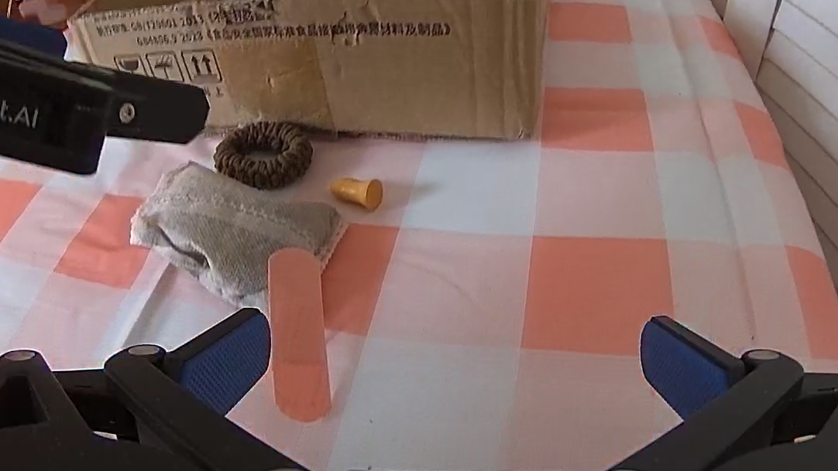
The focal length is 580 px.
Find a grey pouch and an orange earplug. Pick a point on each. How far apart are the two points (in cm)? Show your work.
Grey pouch: pixel (238, 230), depth ≈ 20.9 cm
Orange earplug: pixel (359, 192), depth ≈ 24.2 cm
Difference in the image plane ≈ 4.5 cm
Depth difference = 24.2 − 20.9 = 3.3 cm
Straight-line distance = √(difference in the image plane² + depth difference²) = √(4.5² + 3.3²) = 5.6 cm
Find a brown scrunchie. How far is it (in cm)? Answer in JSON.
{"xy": [262, 155], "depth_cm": 27.1}
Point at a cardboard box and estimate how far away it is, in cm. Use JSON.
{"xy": [400, 72], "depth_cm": 24.9}
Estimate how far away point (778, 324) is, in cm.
18.8
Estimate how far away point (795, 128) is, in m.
0.348
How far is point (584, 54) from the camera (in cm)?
33.2
